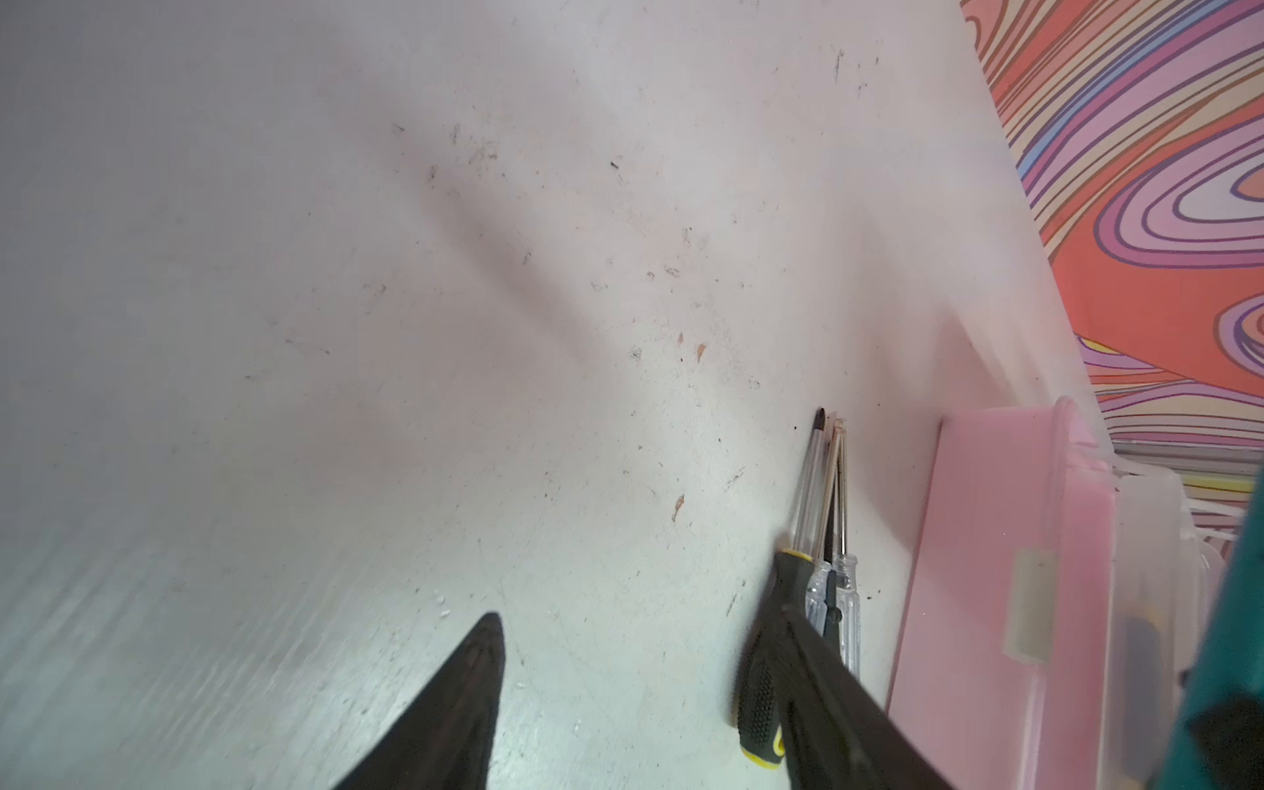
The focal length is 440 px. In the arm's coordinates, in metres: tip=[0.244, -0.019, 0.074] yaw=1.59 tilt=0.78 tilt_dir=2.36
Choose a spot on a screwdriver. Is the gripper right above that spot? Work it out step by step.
Screwdriver: at (792, 561)
Spot straight below the gripper: (515, 558)
Gap right in the picture ≈ 0.131 m
Gap up in the picture ≈ -0.022 m
Picture right, in the arm's axes = (cos(yaw), sin(yaw)) = (cos(1.59), sin(1.59)) = (-0.019, 1.000)
Picture up, in the arm's axes = (-sin(yaw), cos(yaw)) = (-1.000, -0.019)
Move = gap right · picture right + gap up · picture up = 0.131 · (-0.019, 1.000) + (-0.022) · (-1.000, -0.019) = (0.020, 0.131) m
Goal = tip + move = (0.244, -0.019) + (0.020, 0.131) = (0.264, 0.112) m
Distance to move = √(0.020² + 0.131²) = 0.133 m
Lined up (within 0.02 m)? 0.133 ≥ 0.02, so no
